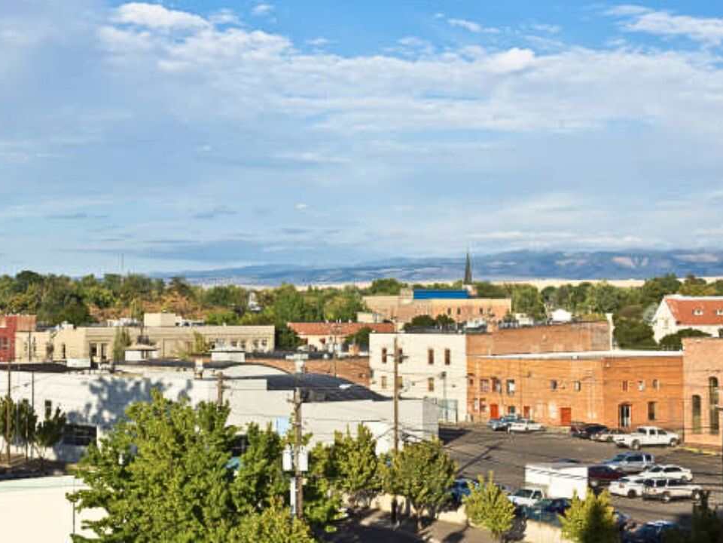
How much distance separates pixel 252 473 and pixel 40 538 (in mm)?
9143

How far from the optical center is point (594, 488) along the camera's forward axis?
56195mm

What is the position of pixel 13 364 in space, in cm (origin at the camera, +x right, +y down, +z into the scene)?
(-2359, 632, 7902)

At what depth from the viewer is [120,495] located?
32611mm

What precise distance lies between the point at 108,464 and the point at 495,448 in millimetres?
44091

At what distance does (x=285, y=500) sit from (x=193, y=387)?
24.6 m

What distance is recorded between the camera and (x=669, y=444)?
7323 centimetres

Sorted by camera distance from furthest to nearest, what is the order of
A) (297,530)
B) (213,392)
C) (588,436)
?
1. (588,436)
2. (213,392)
3. (297,530)

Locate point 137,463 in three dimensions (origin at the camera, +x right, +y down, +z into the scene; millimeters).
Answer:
(-6077, 5199, 31660)

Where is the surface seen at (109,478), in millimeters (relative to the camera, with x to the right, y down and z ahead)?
(-7000, 5746, 32416)

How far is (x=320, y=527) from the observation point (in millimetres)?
45317

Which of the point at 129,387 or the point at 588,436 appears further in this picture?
the point at 588,436

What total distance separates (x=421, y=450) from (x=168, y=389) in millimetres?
17136

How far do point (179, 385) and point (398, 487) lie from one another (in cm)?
1592

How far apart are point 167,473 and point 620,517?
2284cm

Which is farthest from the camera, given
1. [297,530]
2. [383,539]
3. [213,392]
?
[213,392]

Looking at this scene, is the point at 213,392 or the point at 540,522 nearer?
the point at 540,522

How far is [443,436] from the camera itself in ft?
260

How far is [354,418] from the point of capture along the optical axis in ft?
197

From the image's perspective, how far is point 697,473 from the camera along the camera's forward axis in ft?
200

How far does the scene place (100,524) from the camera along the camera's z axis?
32099 mm

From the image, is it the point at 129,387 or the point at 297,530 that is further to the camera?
the point at 129,387

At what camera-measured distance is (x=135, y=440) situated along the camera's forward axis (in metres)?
33.2
